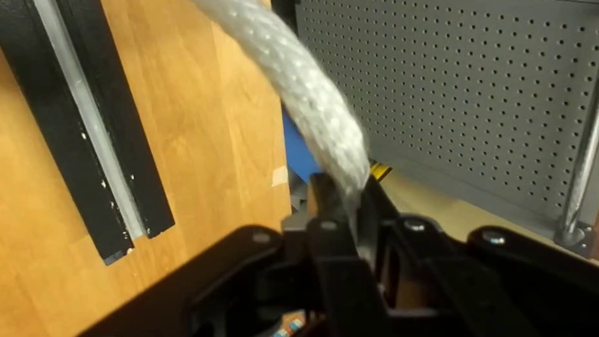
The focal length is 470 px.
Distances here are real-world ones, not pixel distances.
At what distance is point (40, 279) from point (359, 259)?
395mm

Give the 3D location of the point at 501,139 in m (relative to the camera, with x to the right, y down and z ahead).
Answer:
(0.386, -0.057, 0.947)

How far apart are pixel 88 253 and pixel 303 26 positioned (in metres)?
0.924

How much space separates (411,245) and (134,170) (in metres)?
0.291

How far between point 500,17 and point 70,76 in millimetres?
753

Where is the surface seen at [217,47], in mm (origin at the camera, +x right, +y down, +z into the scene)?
(-78, -116, 445)

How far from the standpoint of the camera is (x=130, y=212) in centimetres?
38.0

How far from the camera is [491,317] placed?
8.8cm

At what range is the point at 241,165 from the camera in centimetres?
52.3

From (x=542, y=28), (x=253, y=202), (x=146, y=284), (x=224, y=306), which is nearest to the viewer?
(x=224, y=306)

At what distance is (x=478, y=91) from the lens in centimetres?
93.5

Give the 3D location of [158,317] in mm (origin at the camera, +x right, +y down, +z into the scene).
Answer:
(-27, 29, 90)

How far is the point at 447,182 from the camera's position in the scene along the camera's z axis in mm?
1099

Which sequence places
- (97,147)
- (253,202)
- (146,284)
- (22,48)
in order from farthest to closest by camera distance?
(253,202) > (146,284) > (97,147) > (22,48)

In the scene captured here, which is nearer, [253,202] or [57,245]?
[57,245]

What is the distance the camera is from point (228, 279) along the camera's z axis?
0.102m

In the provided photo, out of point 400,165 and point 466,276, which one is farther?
point 400,165

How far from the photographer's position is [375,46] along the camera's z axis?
3.515ft

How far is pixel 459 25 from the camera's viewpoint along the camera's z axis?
0.902m

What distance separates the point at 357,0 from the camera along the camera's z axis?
1048 mm

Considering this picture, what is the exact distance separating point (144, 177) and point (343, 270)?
0.303 metres

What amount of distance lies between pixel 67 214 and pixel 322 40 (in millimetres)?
904

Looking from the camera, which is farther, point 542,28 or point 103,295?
point 542,28
